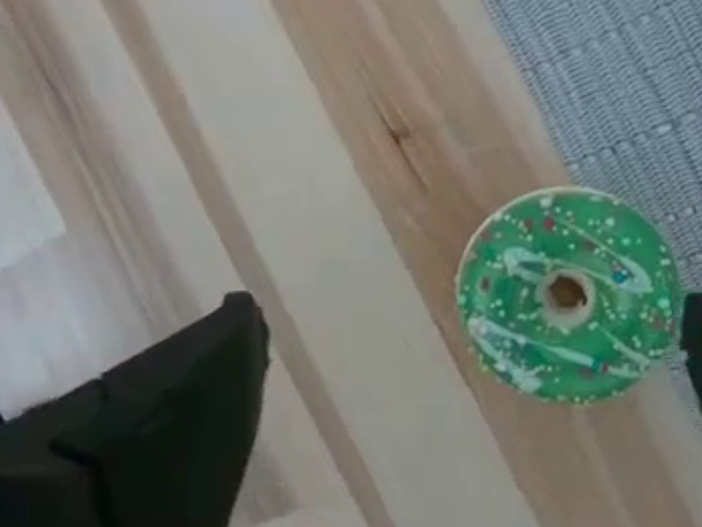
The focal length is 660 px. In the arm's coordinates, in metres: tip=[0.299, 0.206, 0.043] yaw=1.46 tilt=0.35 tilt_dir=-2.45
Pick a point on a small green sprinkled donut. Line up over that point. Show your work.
Small green sprinkled donut: at (563, 297)
Where the gripper would land: (504, 274)
Error right in the image ≈ 0.013 m
Error up in the image ≈ -0.006 m
Image right, in the arm's axes = (cos(yaw), sin(yaw)) = (cos(1.46), sin(1.46)) = (0.111, 0.994)
Image up, in the arm's axes = (-sin(yaw), cos(yaw)) = (-0.994, 0.111)
Move = error right × image right + error up × image up = 0.013 × (0.111, 0.994) + (-0.006) × (-0.994, 0.111) = (0.007, 0.012) m
Target = tip + move = (0.299, 0.206) + (0.007, 0.012) = (0.306, 0.218) m
Length of the move = √(0.007² + 0.012²) = 0.014 m
Lined up before moving (within 0.02 m)? 0.014 < 0.02, so yes
